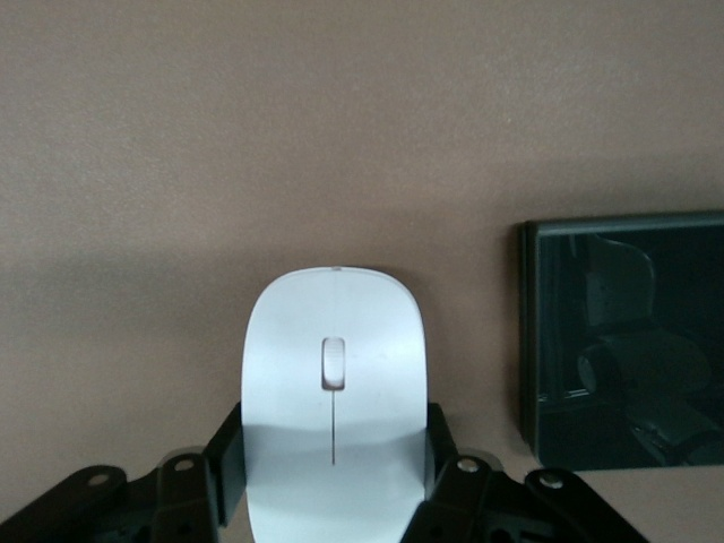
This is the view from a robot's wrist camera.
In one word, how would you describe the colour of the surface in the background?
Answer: Brown
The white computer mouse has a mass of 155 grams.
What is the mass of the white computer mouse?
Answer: The white computer mouse has a mass of 155 grams.
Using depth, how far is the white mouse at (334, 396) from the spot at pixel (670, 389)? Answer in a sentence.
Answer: The straight-line distance between the white mouse at (334, 396) and the spot at pixel (670, 389) is 10.7 cm.
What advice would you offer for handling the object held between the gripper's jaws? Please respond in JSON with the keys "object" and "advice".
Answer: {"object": "white computer mouse", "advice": "Grip it gently by its sides and avoid pressing on the buttons or the scroll wheel."}
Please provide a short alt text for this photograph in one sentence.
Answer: A white computer mouse sits between two black gripper jaws, with a dark, glossy rectangular object to the right.
